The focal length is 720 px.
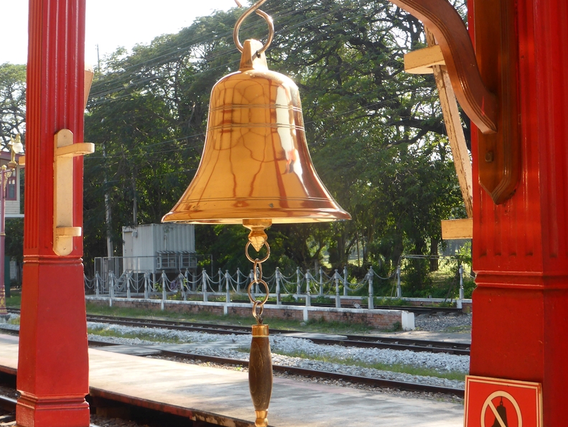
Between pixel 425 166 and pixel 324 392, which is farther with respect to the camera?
pixel 425 166

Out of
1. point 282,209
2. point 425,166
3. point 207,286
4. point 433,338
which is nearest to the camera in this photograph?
point 282,209

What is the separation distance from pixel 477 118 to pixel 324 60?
2589 cm

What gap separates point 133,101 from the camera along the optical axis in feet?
113

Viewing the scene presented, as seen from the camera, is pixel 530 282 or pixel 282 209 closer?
pixel 530 282

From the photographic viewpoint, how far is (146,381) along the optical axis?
9.13 meters

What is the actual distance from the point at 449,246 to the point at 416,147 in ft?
12.8

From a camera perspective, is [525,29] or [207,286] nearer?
[525,29]

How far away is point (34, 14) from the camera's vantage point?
411 cm

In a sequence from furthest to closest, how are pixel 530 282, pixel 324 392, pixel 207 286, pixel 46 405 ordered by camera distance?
pixel 207 286 → pixel 324 392 → pixel 46 405 → pixel 530 282

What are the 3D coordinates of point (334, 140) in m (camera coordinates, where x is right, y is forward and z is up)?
(1.66, 23.77, 2.40)

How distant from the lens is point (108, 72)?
3825cm

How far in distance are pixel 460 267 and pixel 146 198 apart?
20.4 meters

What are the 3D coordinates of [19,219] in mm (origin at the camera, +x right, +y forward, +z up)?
(-14567, 39609, -333)

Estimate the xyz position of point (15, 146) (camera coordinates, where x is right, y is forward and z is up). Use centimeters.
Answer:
(-586, 1569, 146)

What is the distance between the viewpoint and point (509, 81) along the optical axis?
162 cm

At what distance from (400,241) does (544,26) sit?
2290cm

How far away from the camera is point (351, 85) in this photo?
24162mm

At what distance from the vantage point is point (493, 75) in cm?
164

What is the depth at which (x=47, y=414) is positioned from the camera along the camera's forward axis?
13.0 ft

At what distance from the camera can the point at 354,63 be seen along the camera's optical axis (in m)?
24.6

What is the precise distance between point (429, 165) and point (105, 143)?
18282 millimetres

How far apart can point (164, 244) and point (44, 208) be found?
28166 mm
